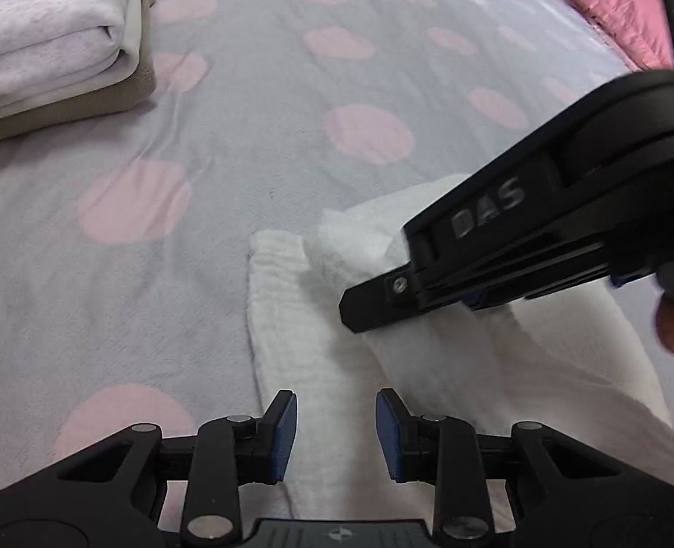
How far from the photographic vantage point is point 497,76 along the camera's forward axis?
0.470 meters

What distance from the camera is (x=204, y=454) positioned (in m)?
0.080

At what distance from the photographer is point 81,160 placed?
25.1cm

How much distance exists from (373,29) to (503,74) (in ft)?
0.565

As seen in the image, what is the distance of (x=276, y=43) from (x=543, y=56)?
0.455m

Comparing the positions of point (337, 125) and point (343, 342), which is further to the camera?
point (337, 125)

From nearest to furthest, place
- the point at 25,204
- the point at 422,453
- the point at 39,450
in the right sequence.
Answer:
the point at 422,453 → the point at 39,450 → the point at 25,204

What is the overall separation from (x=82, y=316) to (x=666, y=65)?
3.840 ft

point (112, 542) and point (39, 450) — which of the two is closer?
point (112, 542)

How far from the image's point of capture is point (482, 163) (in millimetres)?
348

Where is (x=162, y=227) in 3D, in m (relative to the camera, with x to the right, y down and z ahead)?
(-0.102, -0.028, 0.240)

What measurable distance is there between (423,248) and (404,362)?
72 millimetres

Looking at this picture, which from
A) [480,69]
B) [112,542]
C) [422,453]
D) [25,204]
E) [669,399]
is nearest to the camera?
[112,542]

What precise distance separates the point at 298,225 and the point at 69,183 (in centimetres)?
15.5

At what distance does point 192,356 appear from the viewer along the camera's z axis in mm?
204

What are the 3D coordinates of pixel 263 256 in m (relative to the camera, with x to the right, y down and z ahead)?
(-0.041, -0.010, 0.241)

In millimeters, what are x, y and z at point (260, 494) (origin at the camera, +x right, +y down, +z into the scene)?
(-35, 99, 177)

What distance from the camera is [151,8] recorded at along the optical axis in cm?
39.0

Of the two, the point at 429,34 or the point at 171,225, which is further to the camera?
the point at 429,34

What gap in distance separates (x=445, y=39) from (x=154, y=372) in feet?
1.693

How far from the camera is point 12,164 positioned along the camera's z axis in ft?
0.776

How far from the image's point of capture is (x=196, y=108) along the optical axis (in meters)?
0.304

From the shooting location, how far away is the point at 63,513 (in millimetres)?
53
